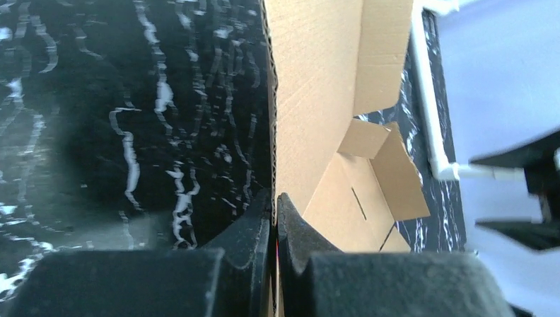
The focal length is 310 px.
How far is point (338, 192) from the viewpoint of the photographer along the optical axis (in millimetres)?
421

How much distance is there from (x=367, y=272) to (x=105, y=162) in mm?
249

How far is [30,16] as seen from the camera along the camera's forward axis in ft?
0.69

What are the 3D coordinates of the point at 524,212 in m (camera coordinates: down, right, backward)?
(0.124, 0.560, -0.693)

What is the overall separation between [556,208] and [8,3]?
57.3cm

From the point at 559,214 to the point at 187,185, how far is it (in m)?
0.43

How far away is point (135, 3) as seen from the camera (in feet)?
0.86

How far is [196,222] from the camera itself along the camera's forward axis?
0.921 ft

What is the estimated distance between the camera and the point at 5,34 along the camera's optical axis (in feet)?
0.66

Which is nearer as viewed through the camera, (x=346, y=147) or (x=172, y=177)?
(x=172, y=177)

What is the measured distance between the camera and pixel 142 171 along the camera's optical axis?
0.25 metres

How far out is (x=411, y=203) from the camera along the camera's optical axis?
0.49 meters

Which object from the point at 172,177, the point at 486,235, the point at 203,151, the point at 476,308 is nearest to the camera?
the point at 476,308

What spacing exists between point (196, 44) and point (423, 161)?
518mm

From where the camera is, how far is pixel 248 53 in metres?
0.34

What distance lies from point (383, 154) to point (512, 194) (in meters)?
0.46

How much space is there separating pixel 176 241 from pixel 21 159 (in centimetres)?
12.7

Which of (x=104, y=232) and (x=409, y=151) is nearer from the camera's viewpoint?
(x=104, y=232)

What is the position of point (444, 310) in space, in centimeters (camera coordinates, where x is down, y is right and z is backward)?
(1.5, 1.6, -3.0)

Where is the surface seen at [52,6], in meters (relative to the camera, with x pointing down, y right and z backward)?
(-0.111, -0.166, -0.221)

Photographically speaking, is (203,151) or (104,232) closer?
(104,232)

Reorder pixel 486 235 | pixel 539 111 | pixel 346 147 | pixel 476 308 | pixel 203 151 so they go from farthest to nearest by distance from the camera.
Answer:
pixel 486 235, pixel 539 111, pixel 346 147, pixel 203 151, pixel 476 308

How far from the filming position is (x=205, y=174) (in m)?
0.29
